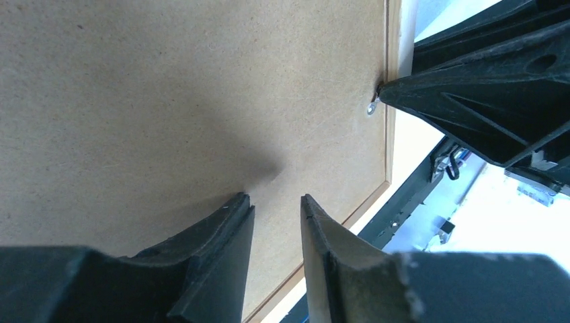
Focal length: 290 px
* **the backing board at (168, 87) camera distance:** 9 cm
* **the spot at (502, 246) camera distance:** 77 cm
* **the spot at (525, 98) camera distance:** 13 cm
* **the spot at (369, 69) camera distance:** 17 cm
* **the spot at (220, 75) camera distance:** 11 cm
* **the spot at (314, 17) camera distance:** 12 cm
